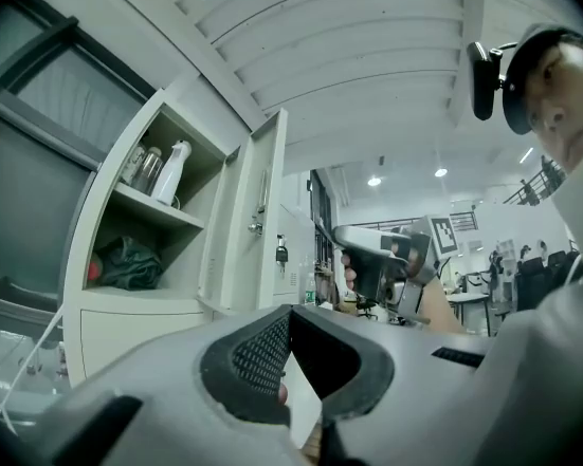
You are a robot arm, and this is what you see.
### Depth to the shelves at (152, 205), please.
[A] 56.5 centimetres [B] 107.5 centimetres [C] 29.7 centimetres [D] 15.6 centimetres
C

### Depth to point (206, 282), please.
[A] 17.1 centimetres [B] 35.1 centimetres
B

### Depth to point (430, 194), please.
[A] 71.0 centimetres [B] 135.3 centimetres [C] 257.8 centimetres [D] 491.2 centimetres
D

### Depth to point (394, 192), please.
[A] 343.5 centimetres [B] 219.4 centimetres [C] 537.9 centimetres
C

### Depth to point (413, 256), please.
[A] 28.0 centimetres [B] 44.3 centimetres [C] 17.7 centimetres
C

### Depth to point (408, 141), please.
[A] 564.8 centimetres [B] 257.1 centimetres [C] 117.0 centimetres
C

